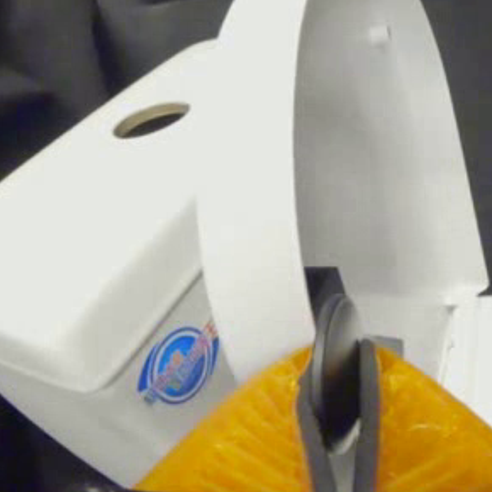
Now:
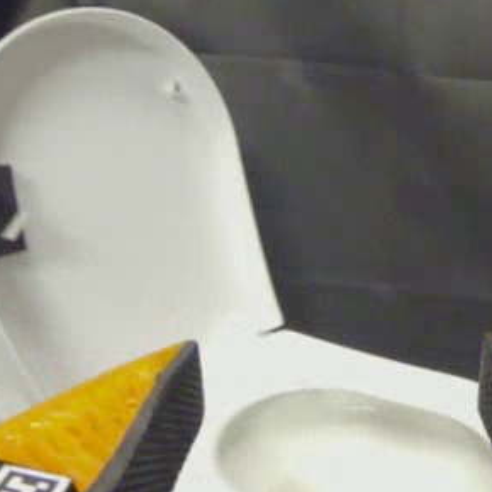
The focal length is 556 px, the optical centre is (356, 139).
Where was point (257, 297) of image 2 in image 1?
[474, 260]
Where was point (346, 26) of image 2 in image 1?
out of view
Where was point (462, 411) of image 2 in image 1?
out of view
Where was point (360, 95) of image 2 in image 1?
[478, 1]
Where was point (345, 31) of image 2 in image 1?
out of view
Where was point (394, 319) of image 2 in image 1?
out of view
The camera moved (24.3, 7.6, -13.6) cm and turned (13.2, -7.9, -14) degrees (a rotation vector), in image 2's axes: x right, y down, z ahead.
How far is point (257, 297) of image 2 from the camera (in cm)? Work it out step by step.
Same point in image 1: (474, 260)
Lens distortion: too large to triangulate
Estimated depth ≈ 61.8 cm
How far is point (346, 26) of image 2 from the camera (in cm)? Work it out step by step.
Same point in image 1: out of view, so can't triangulate
Estimated depth ≈ 72.7 cm
